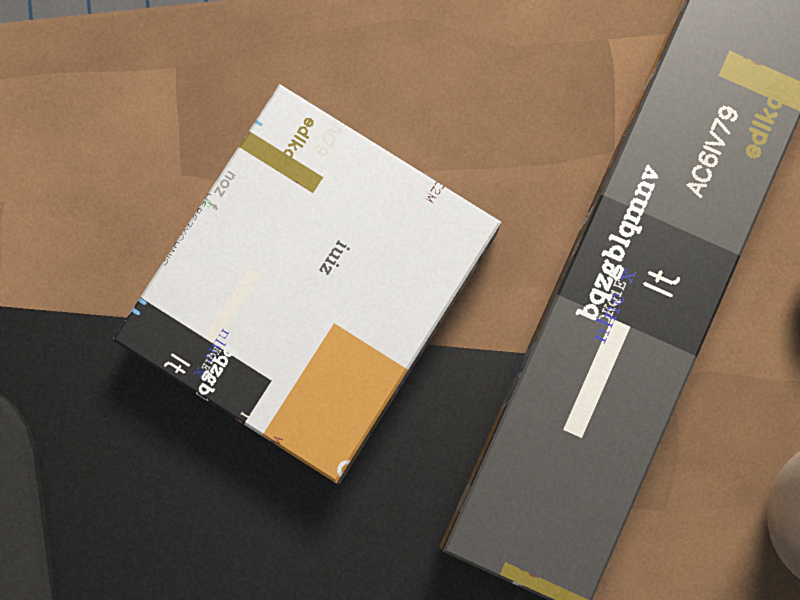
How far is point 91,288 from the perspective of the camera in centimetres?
48.6

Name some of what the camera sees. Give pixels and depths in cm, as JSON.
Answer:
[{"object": "box", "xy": [308, 283], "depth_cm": 45.6}]

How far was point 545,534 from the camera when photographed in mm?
437

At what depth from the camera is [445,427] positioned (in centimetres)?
47.9

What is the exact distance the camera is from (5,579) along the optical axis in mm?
464

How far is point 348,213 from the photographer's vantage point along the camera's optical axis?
45.8 centimetres

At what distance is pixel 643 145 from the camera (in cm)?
44.9

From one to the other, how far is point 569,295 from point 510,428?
0.040m

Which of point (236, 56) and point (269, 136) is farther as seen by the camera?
point (236, 56)

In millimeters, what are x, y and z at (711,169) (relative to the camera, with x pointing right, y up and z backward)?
(87, 36, -448)

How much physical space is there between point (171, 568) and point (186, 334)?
0.072 metres

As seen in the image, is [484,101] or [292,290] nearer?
[292,290]

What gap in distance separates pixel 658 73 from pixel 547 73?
50 millimetres

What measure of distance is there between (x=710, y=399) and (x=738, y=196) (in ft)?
0.222

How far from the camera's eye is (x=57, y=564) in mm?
475

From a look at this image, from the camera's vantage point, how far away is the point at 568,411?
0.441 m

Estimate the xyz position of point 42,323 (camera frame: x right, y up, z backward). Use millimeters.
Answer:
(-107, -7, -483)
